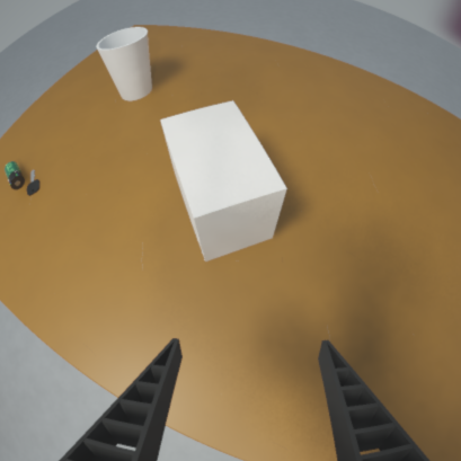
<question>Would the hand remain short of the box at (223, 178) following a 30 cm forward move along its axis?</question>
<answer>No</answer>
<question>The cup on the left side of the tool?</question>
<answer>Yes</answer>
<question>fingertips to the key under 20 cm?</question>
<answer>No</answer>
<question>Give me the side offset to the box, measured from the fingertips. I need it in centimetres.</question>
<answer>2.4 cm left</answer>
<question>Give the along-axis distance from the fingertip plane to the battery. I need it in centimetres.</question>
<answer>About 22.9 cm</answer>
